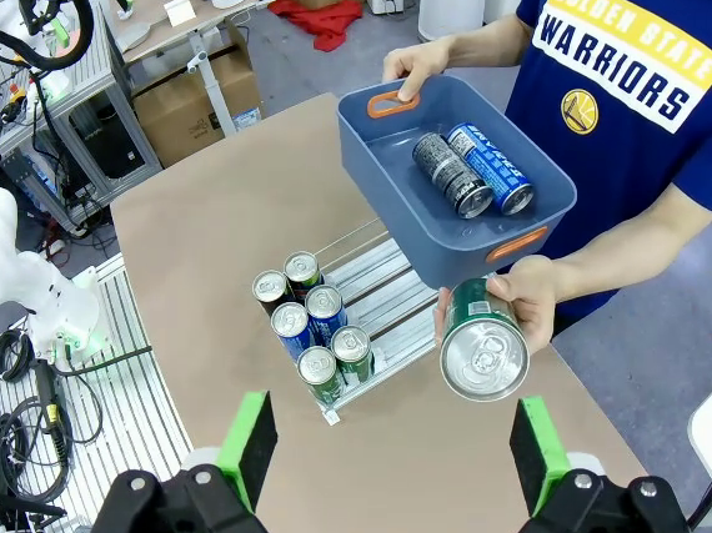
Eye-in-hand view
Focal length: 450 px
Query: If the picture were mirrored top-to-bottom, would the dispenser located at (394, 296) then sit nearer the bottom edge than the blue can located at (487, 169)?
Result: no
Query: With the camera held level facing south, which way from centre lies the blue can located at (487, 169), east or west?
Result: west
